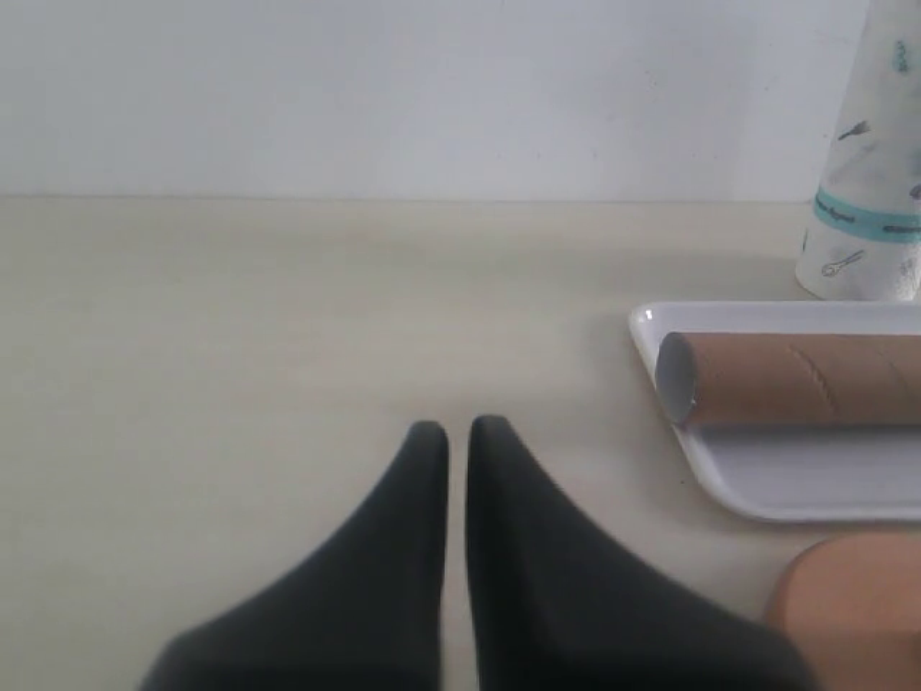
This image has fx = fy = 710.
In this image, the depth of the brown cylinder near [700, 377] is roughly 376 mm.
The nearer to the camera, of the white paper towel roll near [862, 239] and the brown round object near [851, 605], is the brown round object.
